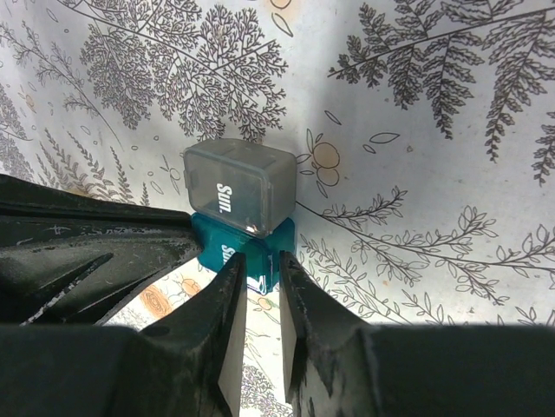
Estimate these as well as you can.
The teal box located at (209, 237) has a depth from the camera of 15 cm.
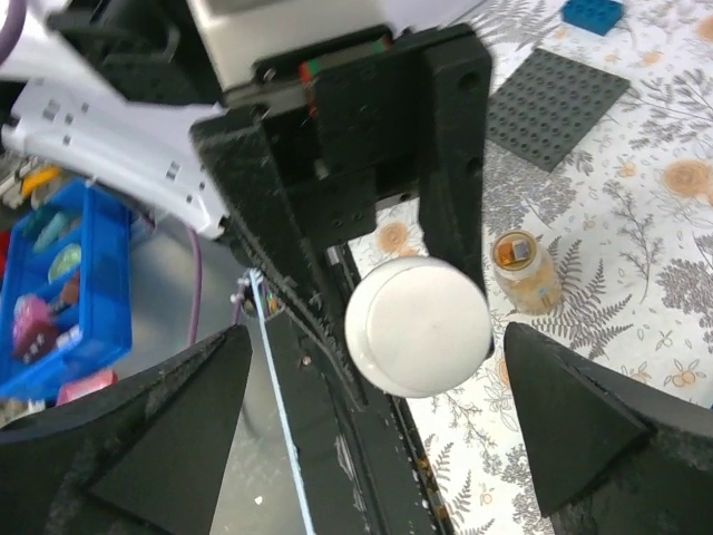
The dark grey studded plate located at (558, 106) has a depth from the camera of 53 cm.
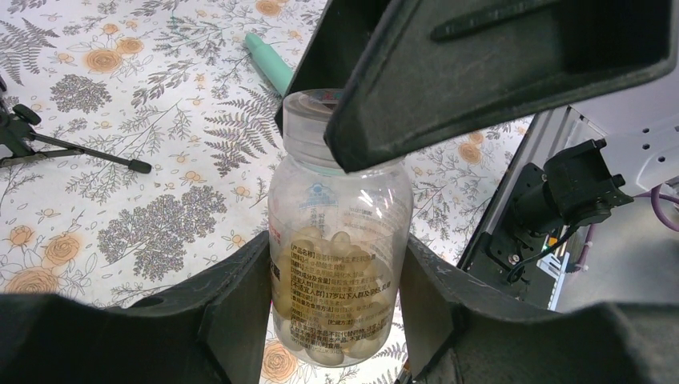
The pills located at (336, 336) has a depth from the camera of 11 cm.
